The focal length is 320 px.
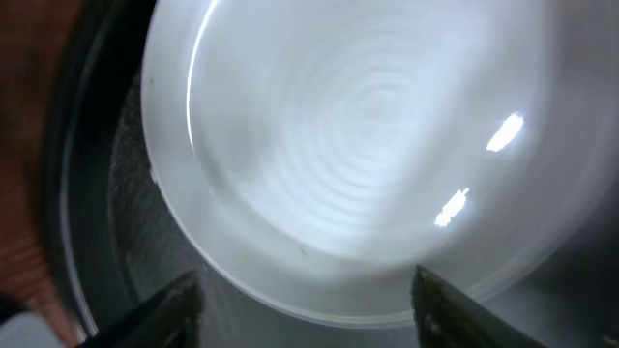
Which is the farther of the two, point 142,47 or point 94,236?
point 94,236

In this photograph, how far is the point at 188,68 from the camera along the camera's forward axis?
0.426 feet

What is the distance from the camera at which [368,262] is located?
169 mm

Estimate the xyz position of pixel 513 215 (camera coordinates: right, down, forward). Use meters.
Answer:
(0.100, 0.020, 0.154)

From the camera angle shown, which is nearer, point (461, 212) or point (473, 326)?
point (473, 326)

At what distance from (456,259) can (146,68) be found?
0.168 m

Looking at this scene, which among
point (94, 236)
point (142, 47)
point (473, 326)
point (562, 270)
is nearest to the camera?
point (473, 326)

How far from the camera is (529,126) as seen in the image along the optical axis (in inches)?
5.85

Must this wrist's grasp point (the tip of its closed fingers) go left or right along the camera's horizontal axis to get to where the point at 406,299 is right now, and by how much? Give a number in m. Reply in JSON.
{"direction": "right", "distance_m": 0.050}

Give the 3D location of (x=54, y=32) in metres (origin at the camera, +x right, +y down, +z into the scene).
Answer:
(-0.107, -0.060, 0.130)

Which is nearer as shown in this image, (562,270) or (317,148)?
(317,148)

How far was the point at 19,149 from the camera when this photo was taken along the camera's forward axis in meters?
0.144

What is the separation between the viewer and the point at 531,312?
0.188m

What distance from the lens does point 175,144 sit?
5.34 inches

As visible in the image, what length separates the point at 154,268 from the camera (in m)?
0.165

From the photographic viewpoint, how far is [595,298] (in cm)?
18.4

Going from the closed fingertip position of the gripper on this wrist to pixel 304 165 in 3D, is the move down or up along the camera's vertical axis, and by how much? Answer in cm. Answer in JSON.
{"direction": "up", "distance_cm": 3.8}

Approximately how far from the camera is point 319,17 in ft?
0.433

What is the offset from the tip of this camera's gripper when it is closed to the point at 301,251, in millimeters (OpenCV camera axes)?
(-4, 6, 69)

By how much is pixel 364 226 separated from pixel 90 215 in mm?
134

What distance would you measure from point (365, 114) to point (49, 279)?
184 millimetres

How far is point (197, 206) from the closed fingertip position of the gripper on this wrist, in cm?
7.2

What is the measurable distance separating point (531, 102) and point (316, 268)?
13.1cm

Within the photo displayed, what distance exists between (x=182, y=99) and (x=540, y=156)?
16.6cm

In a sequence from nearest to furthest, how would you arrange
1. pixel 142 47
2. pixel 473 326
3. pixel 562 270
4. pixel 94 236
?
pixel 473 326 → pixel 142 47 → pixel 94 236 → pixel 562 270

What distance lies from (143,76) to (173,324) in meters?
0.093

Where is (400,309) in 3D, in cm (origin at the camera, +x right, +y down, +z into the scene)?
(4.5, 6.7, 15.4)
